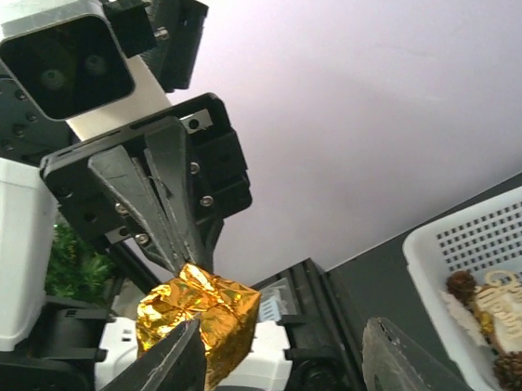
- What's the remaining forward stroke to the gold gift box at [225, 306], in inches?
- 0.9 inches.
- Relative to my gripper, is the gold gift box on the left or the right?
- Left.
